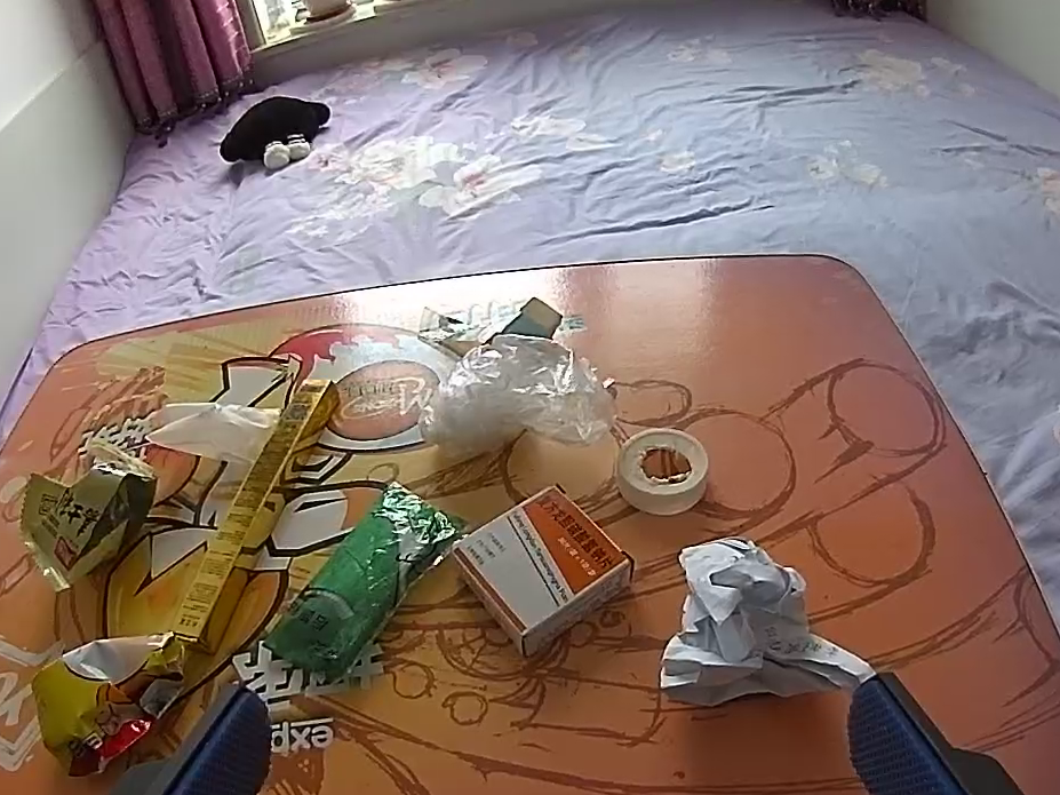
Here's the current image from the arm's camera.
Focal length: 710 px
[INFO] 3D dist the green bag near (x=367, y=588) to the crumpled yellow snack bag near (x=104, y=691): 11.5 centimeters
[INFO] further back: the orange-white carton or the paper ball: the orange-white carton
[INFO] farther from lens, the crumpled yellow snack bag near (x=104, y=691) or the long yellow box: the long yellow box
[INFO] the orange-white carton measured width: 5.2 centimeters
[INFO] the orange cartoon-print table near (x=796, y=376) camera depth: 34.3 centimeters
[INFO] the green bag near (x=367, y=588)-the tape roll closer to camera: the green bag
